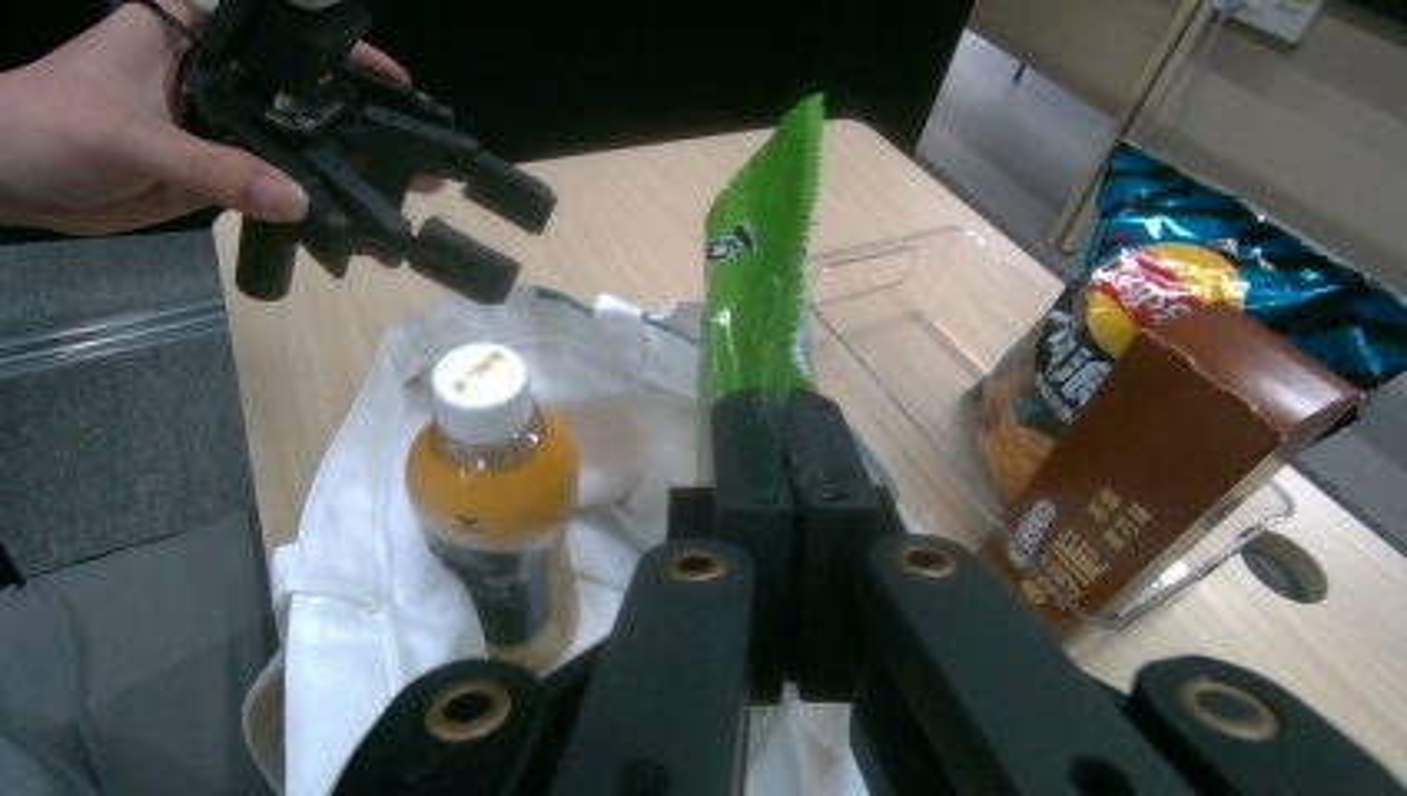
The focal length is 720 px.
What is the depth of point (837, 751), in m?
0.30
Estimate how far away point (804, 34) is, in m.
1.49
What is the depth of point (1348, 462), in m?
1.44
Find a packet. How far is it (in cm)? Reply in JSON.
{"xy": [1186, 253], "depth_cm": 30.6}
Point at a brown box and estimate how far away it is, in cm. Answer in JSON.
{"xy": [1212, 402], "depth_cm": 22.9}
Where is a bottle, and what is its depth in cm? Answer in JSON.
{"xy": [489, 459], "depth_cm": 23.3}
